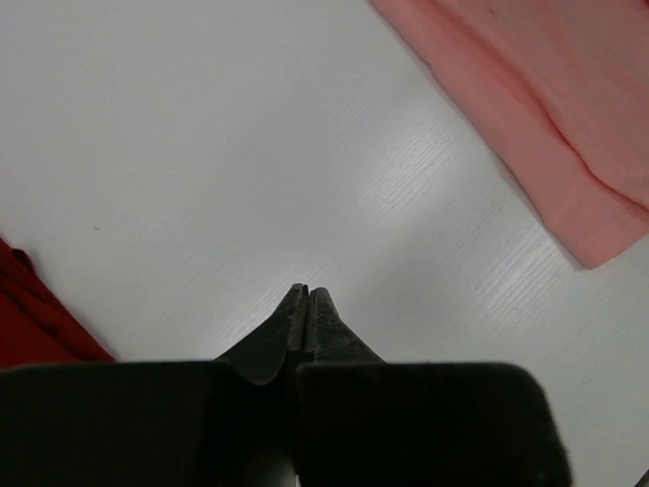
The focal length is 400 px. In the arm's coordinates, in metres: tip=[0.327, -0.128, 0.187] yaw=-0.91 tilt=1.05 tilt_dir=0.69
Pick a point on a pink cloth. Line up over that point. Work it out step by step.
Pink cloth: pixel (546, 75)
Going straight down, the gripper lands at: (331, 303)
Gap right in the image: about 0.185 m
Gap up in the image: about 0.191 m
Image right, in the arm's axes = (cos(yaw), sin(yaw)) = (cos(-0.91), sin(-0.91)) = (0.614, -0.790)
Image up, in the arm's axes = (-sin(yaw), cos(yaw)) = (0.790, 0.614)
Move = gap right * image right + gap up * image up = 0.185 * (0.614, -0.790) + 0.191 * (0.790, 0.614) = (0.264, -0.029) m
Target = tip + move = (0.327, -0.128) + (0.264, -0.029) = (0.591, -0.157) m
Length of the move = sqrt(0.264^2 + (-0.029)^2) = 0.266 m
Lined up before the move (within 0.02 m)? 0.266 >= 0.02, so no
